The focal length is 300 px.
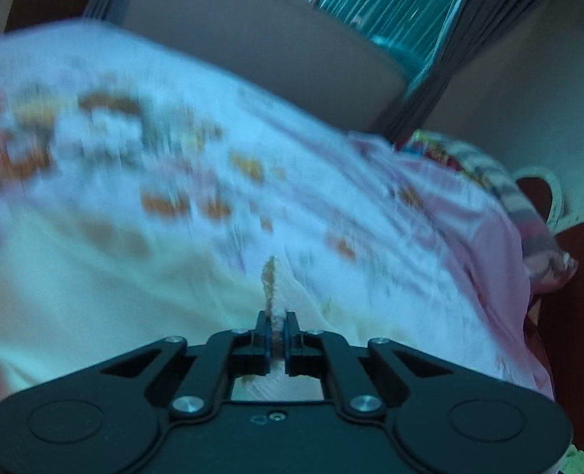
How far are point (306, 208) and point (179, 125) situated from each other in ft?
0.875

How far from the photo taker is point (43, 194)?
0.228 m

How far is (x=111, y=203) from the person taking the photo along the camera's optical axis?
0.899 ft

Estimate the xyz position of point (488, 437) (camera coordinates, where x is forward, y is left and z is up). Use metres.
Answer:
(0.042, -0.042, -0.041)

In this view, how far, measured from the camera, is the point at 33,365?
0.413 feet

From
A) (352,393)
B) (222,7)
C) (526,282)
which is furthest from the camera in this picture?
(222,7)

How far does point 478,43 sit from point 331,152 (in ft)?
5.098

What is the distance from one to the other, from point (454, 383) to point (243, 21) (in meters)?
1.809

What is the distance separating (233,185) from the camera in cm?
42.9

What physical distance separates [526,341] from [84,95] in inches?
51.02

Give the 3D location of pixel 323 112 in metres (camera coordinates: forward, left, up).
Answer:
(1.684, -0.195, 0.742)

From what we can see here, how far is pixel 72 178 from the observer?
0.265 metres

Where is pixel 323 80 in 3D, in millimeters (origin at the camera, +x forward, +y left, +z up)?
(1574, -193, 913)

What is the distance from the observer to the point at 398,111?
1602 millimetres

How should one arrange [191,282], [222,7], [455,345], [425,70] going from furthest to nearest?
[425,70], [222,7], [455,345], [191,282]

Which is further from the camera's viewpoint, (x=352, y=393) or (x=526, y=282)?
(x=526, y=282)

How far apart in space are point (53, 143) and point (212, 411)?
395 mm

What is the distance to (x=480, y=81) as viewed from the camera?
150.6 cm

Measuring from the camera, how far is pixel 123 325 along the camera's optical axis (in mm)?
193

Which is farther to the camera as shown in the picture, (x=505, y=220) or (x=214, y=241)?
(x=505, y=220)

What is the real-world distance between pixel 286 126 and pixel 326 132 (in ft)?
0.854

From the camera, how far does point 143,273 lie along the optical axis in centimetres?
23.7

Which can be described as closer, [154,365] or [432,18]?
[154,365]
